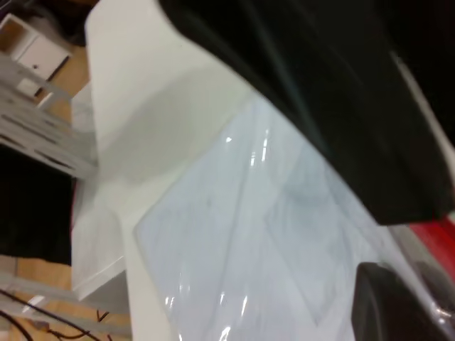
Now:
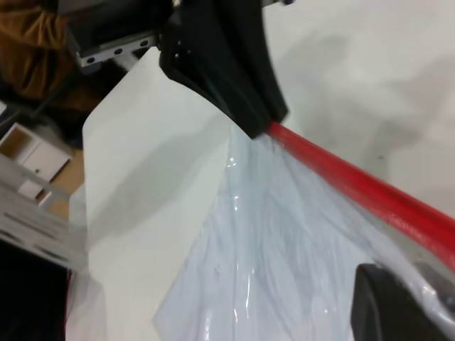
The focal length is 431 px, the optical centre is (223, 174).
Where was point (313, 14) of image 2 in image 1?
out of view
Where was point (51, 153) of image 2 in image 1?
[49, 48]
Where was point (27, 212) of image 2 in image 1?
[26, 115]
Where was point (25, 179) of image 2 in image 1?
[22, 77]
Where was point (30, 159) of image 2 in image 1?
[26, 54]
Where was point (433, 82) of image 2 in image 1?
out of view
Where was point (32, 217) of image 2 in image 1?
[32, 119]
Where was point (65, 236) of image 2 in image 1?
[69, 143]
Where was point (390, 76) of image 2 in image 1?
out of view
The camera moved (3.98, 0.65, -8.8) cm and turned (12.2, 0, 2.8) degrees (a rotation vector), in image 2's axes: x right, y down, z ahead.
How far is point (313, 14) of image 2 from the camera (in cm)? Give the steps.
In image 1: out of view, so can't triangulate
Depth by eye ≈ 47.5 cm
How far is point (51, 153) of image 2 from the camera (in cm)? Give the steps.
In image 1: (49, 48)
Lens distortion: small
Corrected for the turn = (49, 48) rotated by (-12.2, 0, -2.8) degrees = (52, 151)
Shift in y = 151 − 153 = -2 px, too small to triangulate
Depth by eye ≈ 309.9 cm
